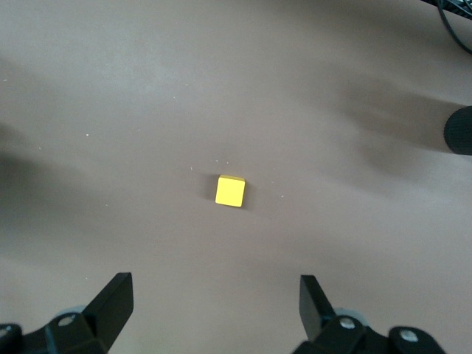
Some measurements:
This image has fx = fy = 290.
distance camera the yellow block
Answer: ~53.8 cm.
